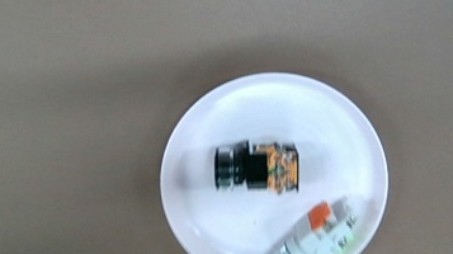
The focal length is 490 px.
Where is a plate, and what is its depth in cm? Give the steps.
Position in the image: (230, 229)
Edge pixels: (160, 182), (387, 182)
Size in pixels = 387 − 160 = 227 px
Actual size ≈ 18.7 cm
Distance = focal length × actual size ÷ size in pixels = 490 × 18.7 ÷ 227 = 40.4 cm
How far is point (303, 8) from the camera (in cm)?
39.0
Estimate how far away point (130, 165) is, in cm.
42.0
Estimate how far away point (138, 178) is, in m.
0.422
